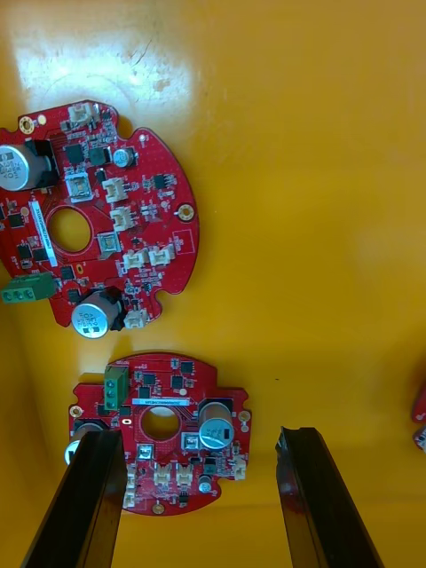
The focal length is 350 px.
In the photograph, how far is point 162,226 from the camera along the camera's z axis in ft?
0.452

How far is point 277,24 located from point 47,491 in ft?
0.814

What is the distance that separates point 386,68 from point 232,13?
6.3 centimetres

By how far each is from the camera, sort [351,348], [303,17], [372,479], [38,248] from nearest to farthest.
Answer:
[303,17] → [38,248] → [351,348] → [372,479]

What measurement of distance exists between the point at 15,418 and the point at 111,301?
82 mm

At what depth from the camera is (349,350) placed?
17.1 centimetres

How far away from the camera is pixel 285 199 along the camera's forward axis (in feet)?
0.484

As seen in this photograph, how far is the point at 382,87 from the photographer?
13.5cm

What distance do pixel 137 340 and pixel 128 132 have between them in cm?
9.3

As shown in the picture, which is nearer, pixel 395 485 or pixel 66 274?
pixel 66 274

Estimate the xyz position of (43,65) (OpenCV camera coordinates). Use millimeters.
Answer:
(-61, -79, 130)

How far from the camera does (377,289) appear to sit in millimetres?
161

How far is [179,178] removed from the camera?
131 millimetres

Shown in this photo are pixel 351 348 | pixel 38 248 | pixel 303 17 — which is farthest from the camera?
pixel 351 348

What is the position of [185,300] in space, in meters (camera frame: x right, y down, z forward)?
(-0.009, 0.011, 0.161)

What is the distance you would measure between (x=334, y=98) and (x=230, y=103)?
41 mm

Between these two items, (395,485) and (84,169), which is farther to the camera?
(395,485)

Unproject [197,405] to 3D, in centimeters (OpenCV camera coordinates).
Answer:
(-0.4, 6.5, 17.5)

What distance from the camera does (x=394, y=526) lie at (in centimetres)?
20.4

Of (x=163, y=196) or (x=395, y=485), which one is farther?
(x=395, y=485)

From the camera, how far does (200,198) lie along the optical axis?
0.147m

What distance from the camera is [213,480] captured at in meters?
0.183

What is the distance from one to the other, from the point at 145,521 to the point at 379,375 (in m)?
0.156
